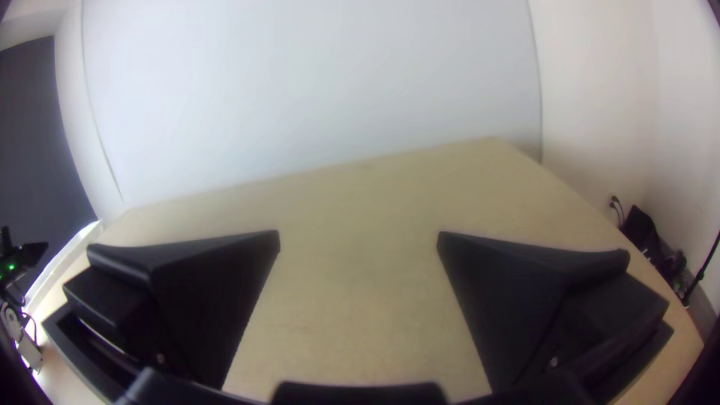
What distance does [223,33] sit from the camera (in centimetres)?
60.8

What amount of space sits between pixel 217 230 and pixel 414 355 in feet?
1.295

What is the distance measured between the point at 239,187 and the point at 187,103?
0.398 m

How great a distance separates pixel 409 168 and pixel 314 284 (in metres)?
0.297

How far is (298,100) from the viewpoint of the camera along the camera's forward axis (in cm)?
69.7

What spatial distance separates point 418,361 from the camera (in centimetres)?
15.5

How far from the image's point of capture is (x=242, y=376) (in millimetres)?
154

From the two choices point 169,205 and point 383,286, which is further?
point 169,205

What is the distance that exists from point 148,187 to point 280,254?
3.238ft

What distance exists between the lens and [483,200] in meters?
0.331

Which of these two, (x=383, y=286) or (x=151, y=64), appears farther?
(x=151, y=64)

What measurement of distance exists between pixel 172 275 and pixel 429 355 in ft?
0.619

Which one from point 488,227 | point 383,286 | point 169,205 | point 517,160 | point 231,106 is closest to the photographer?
point 383,286

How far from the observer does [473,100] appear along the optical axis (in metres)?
0.678

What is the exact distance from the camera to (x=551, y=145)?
0.681m

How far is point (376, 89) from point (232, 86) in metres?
0.433

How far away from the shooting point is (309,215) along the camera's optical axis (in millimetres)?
402

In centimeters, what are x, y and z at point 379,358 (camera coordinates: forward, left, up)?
(16.4, -1.5, -14.7)

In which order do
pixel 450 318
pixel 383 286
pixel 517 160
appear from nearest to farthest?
1. pixel 450 318
2. pixel 383 286
3. pixel 517 160

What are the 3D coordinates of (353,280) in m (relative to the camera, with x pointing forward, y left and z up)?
(0.254, 0.007, -0.114)

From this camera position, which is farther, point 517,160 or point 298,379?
point 517,160

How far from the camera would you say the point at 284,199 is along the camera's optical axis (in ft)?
1.553

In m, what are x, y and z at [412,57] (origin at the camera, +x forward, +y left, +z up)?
(0.638, -0.139, 0.309)
